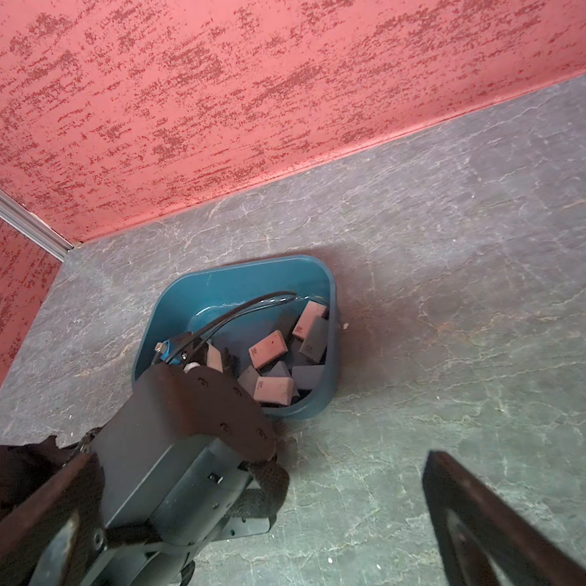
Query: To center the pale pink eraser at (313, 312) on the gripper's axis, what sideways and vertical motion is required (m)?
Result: 0.060 metres right, 0.110 metres down
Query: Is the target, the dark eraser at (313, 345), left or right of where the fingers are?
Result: right
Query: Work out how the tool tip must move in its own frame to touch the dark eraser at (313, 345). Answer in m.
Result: 0.056 metres right, 0.126 metres down, 0.235 metres forward
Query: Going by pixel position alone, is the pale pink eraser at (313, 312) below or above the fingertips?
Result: above
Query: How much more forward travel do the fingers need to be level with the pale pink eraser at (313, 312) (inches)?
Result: 10.8 inches
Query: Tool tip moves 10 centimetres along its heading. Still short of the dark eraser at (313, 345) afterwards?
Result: yes
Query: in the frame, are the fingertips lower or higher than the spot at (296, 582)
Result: higher
